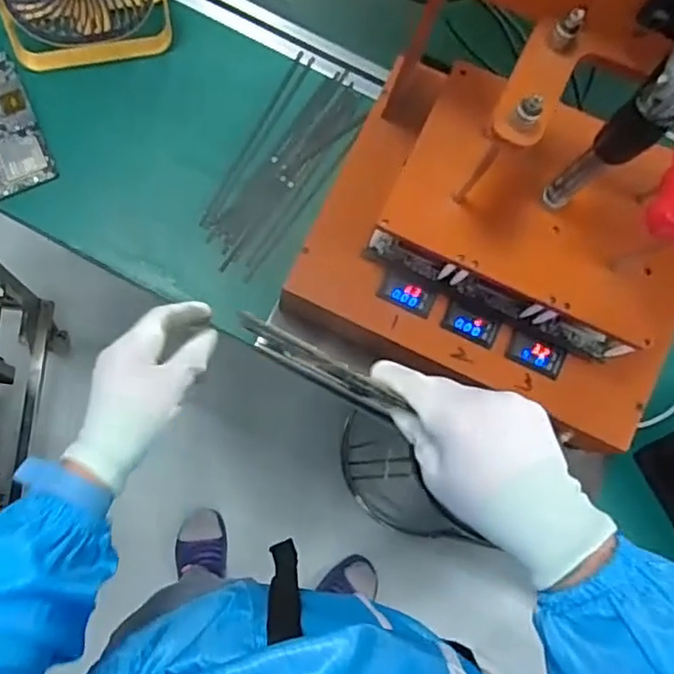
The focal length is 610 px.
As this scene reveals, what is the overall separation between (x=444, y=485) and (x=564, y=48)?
0.924 feet

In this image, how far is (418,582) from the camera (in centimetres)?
127.0

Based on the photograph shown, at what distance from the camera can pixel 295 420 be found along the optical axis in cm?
131.1

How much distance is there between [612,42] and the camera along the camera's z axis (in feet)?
1.384

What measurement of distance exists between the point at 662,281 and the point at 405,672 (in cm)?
38.7

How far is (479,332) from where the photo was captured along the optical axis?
0.558 metres

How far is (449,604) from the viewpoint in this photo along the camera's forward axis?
124.1cm

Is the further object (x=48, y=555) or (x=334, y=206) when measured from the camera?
(x=334, y=206)

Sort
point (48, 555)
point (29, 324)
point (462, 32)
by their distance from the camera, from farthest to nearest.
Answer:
point (29, 324)
point (462, 32)
point (48, 555)

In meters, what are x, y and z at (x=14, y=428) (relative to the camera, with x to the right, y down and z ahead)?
(-0.650, 0.184, 1.123)

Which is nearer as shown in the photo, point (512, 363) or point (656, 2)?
point (656, 2)

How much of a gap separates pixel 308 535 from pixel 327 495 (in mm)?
98

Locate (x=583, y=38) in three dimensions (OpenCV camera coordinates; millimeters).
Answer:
(146, -182, 423)

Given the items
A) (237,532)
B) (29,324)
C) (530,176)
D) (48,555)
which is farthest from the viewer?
(237,532)

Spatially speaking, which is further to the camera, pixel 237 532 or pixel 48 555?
pixel 237 532

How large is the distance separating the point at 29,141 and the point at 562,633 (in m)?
0.625

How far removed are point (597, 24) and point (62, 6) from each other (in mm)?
480

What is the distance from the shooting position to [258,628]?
40.9 centimetres

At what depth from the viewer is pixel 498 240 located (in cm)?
50.7

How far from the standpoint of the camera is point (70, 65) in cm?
62.6

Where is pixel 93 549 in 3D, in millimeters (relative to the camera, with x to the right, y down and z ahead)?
(-162, 142, 375)

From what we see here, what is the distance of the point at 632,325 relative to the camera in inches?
20.48

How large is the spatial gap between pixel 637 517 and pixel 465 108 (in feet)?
1.386
